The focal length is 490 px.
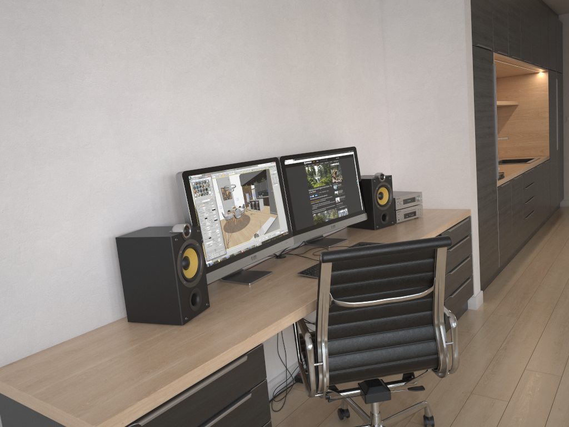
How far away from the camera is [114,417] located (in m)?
1.20

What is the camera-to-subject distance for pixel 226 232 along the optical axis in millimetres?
2115

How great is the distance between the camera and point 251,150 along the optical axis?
2499mm

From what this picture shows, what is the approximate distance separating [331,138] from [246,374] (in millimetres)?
1873

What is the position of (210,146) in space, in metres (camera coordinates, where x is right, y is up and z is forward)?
(-0.34, 0.31, 2.27)

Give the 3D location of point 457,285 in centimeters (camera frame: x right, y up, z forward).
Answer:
(116, -48, 330)

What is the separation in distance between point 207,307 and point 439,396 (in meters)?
1.38

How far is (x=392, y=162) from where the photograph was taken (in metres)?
3.82

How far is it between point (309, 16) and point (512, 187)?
2.73m

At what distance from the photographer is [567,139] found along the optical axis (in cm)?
707

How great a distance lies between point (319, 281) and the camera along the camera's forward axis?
1.70m

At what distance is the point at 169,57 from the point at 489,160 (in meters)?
2.80

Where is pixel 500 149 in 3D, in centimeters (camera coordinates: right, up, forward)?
(284, 84, 648)

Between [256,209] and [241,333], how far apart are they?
80 cm

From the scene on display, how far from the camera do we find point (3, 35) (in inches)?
60.7

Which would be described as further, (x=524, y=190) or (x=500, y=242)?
(x=524, y=190)

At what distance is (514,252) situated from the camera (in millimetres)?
4884

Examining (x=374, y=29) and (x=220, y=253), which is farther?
(x=374, y=29)

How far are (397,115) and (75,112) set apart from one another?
8.45ft

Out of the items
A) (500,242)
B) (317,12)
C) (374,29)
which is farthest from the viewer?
(500,242)

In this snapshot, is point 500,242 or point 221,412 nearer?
point 221,412

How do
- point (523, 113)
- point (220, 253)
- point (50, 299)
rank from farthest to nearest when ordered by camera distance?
point (523, 113) → point (220, 253) → point (50, 299)

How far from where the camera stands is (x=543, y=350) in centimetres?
291
